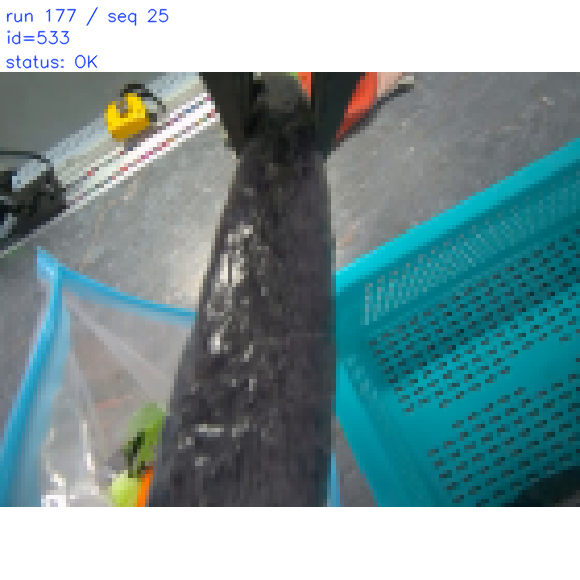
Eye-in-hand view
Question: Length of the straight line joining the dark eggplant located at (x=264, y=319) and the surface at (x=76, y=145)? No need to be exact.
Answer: It's about 0.52 metres.

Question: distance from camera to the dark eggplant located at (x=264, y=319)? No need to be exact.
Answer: Approximately 0.05 metres.

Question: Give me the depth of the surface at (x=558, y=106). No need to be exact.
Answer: It's about 0.29 metres away.

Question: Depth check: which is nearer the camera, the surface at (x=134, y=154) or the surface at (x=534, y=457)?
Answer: The surface at (x=534, y=457), it seems.

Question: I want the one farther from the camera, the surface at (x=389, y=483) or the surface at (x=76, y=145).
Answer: The surface at (x=76, y=145) is deeper.

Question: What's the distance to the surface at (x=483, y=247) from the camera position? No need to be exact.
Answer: Roughly 0.22 metres.

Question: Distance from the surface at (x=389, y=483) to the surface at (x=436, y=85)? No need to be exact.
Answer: Roughly 0.41 metres.

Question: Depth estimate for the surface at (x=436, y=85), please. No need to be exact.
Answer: I'd estimate 0.32 metres.

